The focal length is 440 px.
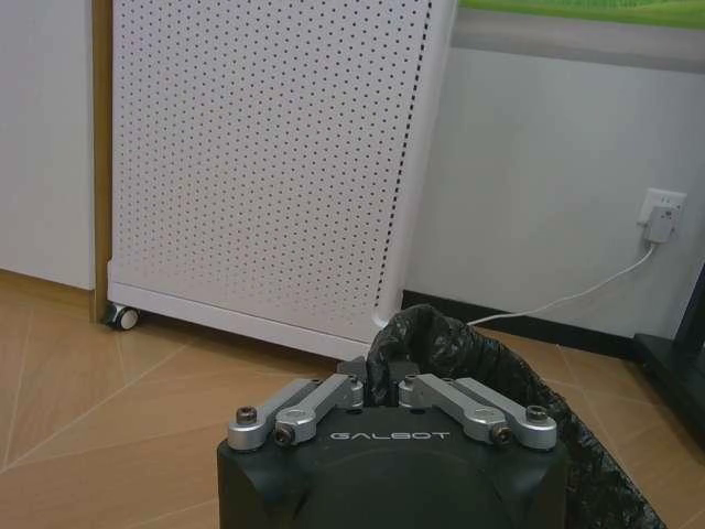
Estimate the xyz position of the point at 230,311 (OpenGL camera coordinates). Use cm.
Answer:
(-22.9, -7.5, -80.4)

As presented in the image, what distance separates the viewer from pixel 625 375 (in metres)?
1.029

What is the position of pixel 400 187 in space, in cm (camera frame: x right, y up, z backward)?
(7.2, 13.0, -68.3)

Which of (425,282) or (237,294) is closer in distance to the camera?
(237,294)

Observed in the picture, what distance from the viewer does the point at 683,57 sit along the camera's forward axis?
0.948 metres

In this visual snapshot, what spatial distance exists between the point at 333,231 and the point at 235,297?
22.7 cm

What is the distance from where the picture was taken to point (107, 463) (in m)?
0.541

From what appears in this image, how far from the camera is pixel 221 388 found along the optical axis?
73.6 centimetres

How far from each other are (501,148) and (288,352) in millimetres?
714

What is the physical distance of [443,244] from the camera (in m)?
1.167

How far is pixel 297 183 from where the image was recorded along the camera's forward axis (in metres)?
0.714

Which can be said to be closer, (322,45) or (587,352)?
(322,45)

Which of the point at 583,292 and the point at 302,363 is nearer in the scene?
the point at 302,363

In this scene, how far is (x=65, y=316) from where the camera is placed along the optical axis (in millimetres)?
884

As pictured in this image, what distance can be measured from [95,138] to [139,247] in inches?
8.15

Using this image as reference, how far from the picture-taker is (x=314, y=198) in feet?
2.342

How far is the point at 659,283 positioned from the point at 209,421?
107.4 cm

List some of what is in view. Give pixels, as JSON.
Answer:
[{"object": "black trash bin", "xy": [441, 343]}]
